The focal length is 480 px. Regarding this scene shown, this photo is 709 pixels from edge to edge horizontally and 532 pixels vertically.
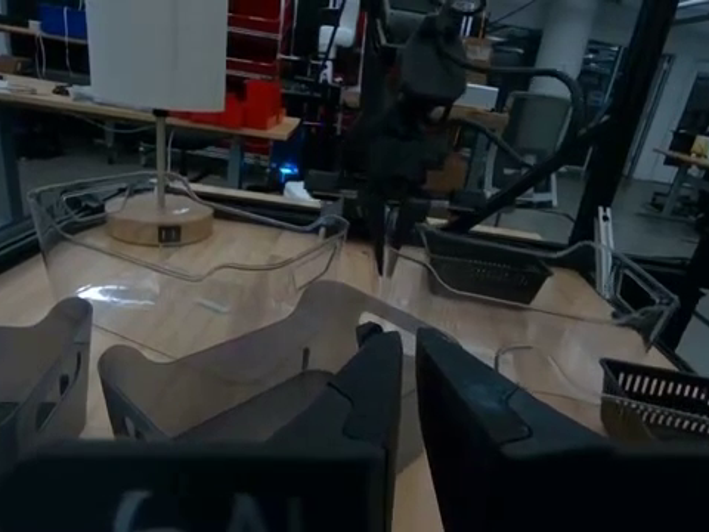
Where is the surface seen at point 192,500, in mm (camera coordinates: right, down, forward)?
(-12, 17, 34)

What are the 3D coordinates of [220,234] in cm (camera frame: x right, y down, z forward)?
(-19.4, -4.6, 70.5)

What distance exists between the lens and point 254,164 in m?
2.88

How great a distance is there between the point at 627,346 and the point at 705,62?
5.06 meters

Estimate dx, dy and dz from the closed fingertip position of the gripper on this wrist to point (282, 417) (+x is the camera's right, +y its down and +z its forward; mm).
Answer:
(-66, 91, 243)

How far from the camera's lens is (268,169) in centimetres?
288.8

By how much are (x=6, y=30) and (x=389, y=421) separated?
4069 mm

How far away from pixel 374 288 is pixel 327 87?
224.5cm

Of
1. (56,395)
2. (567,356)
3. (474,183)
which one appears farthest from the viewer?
(474,183)

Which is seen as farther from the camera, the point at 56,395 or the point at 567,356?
the point at 567,356

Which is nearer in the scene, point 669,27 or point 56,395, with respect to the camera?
point 56,395

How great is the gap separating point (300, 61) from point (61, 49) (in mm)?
1673

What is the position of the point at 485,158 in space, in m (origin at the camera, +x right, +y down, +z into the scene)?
(0.696, -0.568, 2.520)

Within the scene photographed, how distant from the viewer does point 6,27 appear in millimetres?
3108

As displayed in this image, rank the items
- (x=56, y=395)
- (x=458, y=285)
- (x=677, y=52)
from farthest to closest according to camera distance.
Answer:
(x=677, y=52), (x=458, y=285), (x=56, y=395)

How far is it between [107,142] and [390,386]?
405.2 cm

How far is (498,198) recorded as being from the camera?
0.74 m

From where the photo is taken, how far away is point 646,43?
628 mm

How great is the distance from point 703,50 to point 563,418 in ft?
18.19

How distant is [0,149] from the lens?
240.7cm

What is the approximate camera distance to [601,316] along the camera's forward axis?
2.010 feet

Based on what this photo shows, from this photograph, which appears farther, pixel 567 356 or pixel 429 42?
pixel 567 356

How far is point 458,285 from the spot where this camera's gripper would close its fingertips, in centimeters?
52.0

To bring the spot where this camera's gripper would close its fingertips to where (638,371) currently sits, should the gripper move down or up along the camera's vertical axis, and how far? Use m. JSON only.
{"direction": "down", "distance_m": 0.070}

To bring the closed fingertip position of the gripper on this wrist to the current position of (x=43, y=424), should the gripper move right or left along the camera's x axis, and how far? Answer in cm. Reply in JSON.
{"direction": "left", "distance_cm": 17.4}

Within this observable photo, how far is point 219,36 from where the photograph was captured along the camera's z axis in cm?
58.5

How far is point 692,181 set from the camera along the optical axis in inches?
159.05
